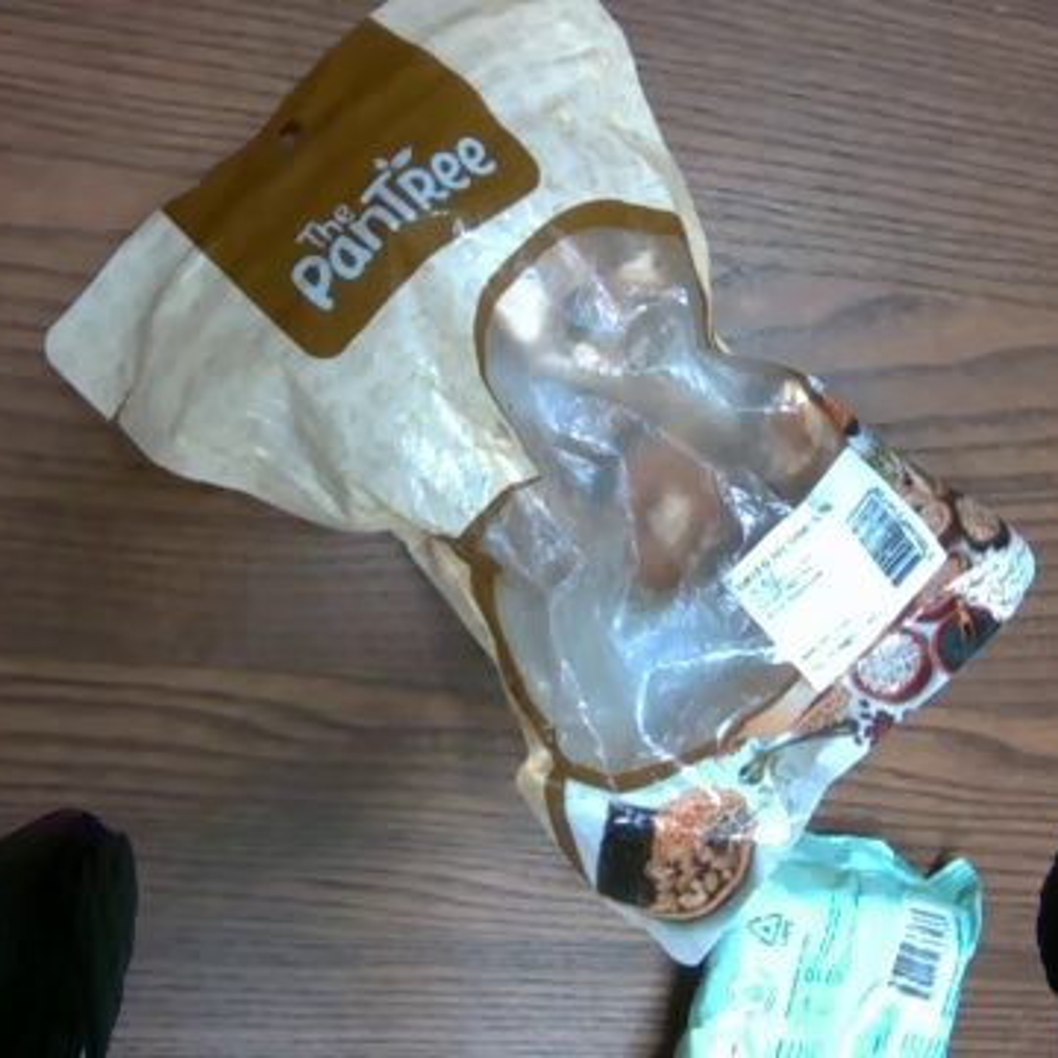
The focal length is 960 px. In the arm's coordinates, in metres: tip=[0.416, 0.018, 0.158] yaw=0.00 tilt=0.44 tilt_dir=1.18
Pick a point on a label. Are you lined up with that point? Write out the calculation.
Label: at (841, 568)
Spot straight below the gripper: (474, 643)
Gap right in the picture ≈ 0.089 m
Gap up in the picture ≈ 0.019 m
Picture right, in the arm's axes = (cos(yaw), sin(yaw)) = (cos(0.00), sin(0.00)) = (1.000, 0.000)
Picture up, in the arm's axes = (-sin(yaw), cos(yaw)) = (0.000, 1.000)
Move = gap right × picture right + gap up × picture up = 0.089 × (1.000, 0.000) + 0.019 × (0.000, 1.000) = (0.089, 0.019) m
Target = tip + move = (0.416, 0.018) + (0.089, 0.019) = (0.505, 0.037) m
Length of the move = √(0.089² + 0.019²) = 0.091 m
Lined up (within 0.02 m)? 0.091 ≥ 0.02, so no
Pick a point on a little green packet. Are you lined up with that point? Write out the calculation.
Little green packet: at (847, 950)
Spot straight below the gripper: (474, 643)
Gap right in the picture ≈ 0.102 m
Gap up in the picture ≈ -0.087 m
Picture right, in the arm's axes = (cos(yaw), sin(yaw)) = (cos(0.00), sin(0.00)) = (1.000, 0.000)
Picture up, in the arm's axes = (-sin(yaw), cos(yaw)) = (0.000, 1.000)
Move = gap right × picture right + gap up × picture up = 0.102 × (1.000, 0.000) + (-0.087) × (0.000, 1.000) = (0.102, -0.087) m
Target = tip + move = (0.416, 0.018) + (0.102, -0.087) = (0.518, -0.069) m
Length of the move = √(0.102² + (-0.087)²) = 0.134 m
Lined up (within 0.02 m)? 0.134 ≥ 0.02, so no
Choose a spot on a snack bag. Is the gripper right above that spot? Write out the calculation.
Snack bag: at (389, 339)
Spot straight below the gripper: (474, 643)
Gap right in the picture ≈ -0.019 m
Gap up in the picture ≈ 0.068 m
Picture right, in the arm's axes = (cos(yaw), sin(yaw)) = (cos(0.00), sin(0.00)) = (1.000, 0.000)
Picture up, in the arm's axes = (-sin(yaw), cos(yaw)) = (0.000, 1.000)
Move = gap right × picture right + gap up × picture up = -0.019 × (1.000, 0.000) + 0.068 × (0.000, 1.000) = (-0.019, 0.068) m
Target = tip + move = (0.416, 0.018) + (-0.019, 0.068) = (0.397, 0.086) m
Length of the move = √((-0.019)² + 0.068²) = 0.071 m
Lined up (within 0.02 m)? 0.071 ≥ 0.02, so no
